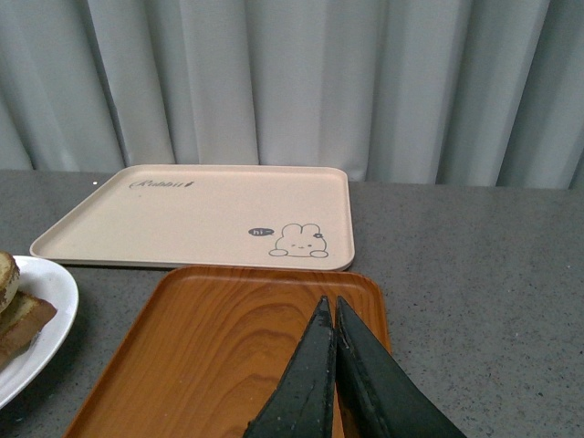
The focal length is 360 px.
**Question:** Report the depth difference of pixel (326, 283) with respect to pixel (138, 316).
1) 50 mm 2) 106 mm
**Answer:** 1

**Question:** Verify: pixel (36, 78) has smaller depth from the camera than pixel (473, 255).
1) Yes 2) No
**Answer:** 2

**Question:** Let me know the depth of pixel (524, 17).
1) 238 mm 2) 901 mm 3) 1753 mm 4) 464 mm
**Answer:** 4

**Question:** Give the depth of pixel (408, 274) relative to the camera.
1) 400 mm 2) 615 mm 3) 1454 mm 4) 945 mm
**Answer:** 1

**Question:** Estimate the distance between the camera and pixel (356, 249).
1) 795 mm 2) 439 mm
**Answer:** 2

**Question:** Measure how far pixel (473, 255) and pixel (356, 249) are from each other.
1) 502 mm 2) 262 mm 3) 137 mm
**Answer:** 3

